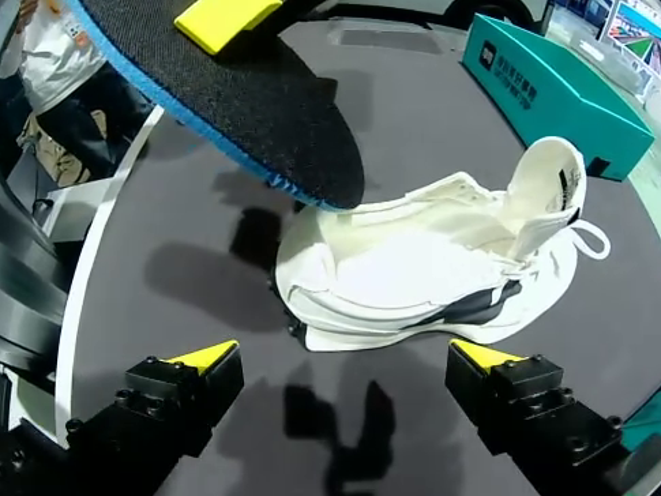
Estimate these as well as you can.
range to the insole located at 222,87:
3.0 in
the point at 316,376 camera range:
8.6 in
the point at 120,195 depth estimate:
12.7 in
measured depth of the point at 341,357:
8.9 in
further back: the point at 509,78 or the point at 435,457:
the point at 509,78
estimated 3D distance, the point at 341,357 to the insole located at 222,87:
8.2 in
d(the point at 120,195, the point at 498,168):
20.8 in
